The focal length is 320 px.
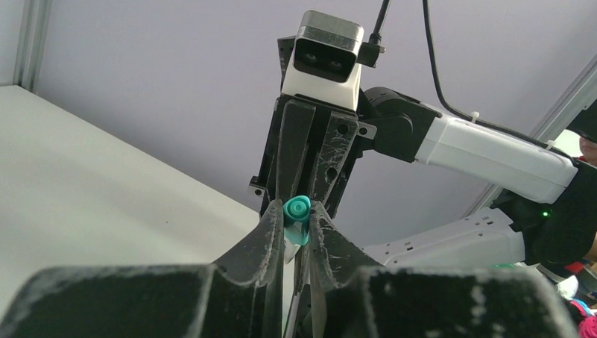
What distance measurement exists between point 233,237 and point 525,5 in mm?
675

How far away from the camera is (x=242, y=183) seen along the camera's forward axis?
2.469ft

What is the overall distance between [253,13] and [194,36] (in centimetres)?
13.3

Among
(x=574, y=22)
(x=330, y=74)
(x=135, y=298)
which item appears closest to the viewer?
(x=135, y=298)

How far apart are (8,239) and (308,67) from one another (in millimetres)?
428

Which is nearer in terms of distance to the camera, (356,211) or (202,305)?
(202,305)

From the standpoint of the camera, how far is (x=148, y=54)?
67.9 centimetres

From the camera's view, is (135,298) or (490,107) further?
(490,107)

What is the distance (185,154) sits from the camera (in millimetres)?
744

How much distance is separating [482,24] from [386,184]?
361 millimetres

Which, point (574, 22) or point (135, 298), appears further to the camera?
point (574, 22)

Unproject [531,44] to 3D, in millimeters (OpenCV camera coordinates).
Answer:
(432, -231, 585)

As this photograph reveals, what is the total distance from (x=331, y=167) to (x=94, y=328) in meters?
0.20

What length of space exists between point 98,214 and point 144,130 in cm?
29.6

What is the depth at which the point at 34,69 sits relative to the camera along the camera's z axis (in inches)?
27.97

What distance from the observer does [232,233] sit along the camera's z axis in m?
0.60

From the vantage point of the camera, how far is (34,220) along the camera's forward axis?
428 mm

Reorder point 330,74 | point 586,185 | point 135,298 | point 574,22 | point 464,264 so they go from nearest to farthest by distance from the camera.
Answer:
point 135,298
point 330,74
point 586,185
point 464,264
point 574,22

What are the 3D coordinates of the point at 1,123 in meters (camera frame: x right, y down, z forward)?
(-0.518, -0.079, 0.560)

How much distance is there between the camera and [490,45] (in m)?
0.59

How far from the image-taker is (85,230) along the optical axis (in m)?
0.45

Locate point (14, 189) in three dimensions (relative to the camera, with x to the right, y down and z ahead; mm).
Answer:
(-404, 30, 455)

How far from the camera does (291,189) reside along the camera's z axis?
22.4 cm
